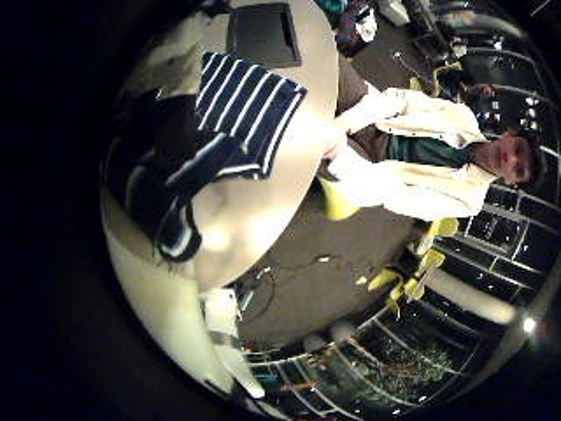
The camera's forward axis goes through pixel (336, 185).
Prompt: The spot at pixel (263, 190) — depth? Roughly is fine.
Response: roughly 0.2 metres

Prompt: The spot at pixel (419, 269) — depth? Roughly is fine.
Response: roughly 2.3 metres

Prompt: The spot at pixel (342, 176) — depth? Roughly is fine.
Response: roughly 0.4 metres

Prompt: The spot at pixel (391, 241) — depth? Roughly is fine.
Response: roughly 2.0 metres

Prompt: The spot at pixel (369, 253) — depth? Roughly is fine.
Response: roughly 1.7 metres

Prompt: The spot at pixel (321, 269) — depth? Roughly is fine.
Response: roughly 1.3 metres

